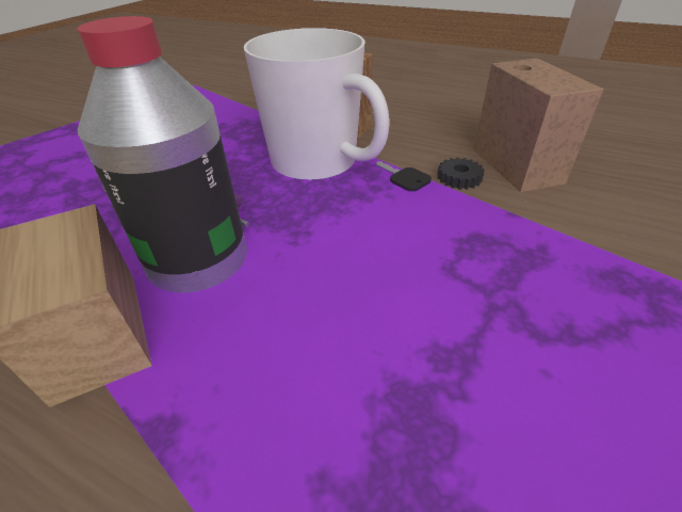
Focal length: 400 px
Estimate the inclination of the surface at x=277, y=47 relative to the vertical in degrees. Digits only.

4

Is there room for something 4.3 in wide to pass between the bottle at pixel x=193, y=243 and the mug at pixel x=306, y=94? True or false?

False

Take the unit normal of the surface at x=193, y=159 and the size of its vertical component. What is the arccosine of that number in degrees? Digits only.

89

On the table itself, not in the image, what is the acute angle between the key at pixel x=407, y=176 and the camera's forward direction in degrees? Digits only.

41

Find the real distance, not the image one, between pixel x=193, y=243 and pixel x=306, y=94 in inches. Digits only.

5.3

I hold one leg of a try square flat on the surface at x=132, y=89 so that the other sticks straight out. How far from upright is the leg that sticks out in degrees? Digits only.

54

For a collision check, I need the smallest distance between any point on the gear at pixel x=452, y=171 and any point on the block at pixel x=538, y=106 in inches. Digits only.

0.6

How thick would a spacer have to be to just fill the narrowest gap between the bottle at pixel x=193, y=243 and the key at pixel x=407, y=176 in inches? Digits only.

5.0

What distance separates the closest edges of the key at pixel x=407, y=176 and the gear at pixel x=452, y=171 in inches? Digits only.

0.3

